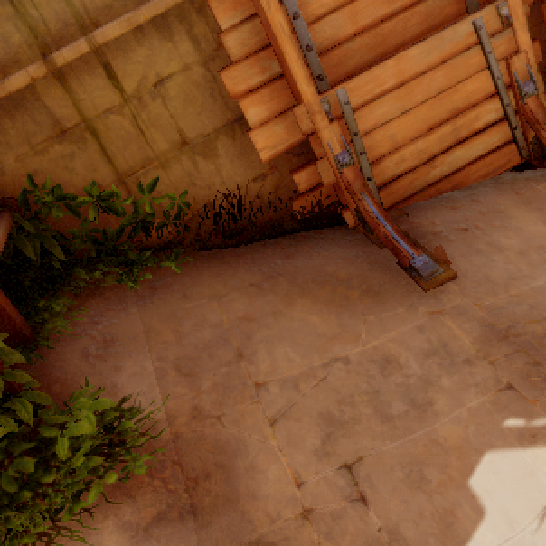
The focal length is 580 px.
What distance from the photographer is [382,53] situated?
523cm

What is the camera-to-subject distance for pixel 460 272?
4.53m

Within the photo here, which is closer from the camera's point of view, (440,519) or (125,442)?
(440,519)

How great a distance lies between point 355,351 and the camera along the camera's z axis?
166 inches

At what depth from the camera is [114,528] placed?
347cm

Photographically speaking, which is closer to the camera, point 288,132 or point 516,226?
point 516,226

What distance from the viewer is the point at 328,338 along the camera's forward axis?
4.36m

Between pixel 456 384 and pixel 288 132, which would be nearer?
pixel 456 384

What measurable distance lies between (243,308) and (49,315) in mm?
1639

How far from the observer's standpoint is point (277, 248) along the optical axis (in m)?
5.49

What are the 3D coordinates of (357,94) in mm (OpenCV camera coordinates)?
(737, -1587, 5055)

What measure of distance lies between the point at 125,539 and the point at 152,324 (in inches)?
68.1

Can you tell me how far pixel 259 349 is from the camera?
439 cm

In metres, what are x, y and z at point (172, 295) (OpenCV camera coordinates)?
(-0.88, 0.18, 5.03)

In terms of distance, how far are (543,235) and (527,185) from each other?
0.83m

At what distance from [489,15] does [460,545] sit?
4.30 meters

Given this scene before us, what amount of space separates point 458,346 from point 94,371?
2647mm

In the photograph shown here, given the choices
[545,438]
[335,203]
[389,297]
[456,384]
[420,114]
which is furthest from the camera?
[335,203]

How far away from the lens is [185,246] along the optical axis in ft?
18.3

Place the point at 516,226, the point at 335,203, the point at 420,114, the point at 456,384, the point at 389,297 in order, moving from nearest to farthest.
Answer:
the point at 456,384
the point at 389,297
the point at 516,226
the point at 420,114
the point at 335,203

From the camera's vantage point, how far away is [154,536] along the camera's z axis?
3415 mm

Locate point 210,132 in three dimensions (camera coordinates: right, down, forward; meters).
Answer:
(-0.59, -1.31, 5.28)

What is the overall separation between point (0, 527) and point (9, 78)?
3.31m
